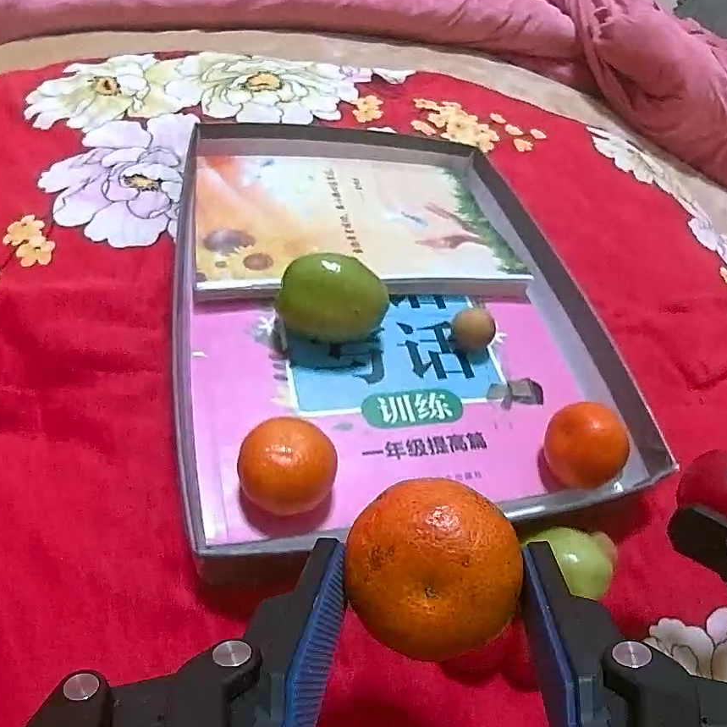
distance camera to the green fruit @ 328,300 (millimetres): 228
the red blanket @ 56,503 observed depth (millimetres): 170
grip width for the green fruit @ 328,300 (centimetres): 5.0
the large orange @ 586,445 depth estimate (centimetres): 23.1
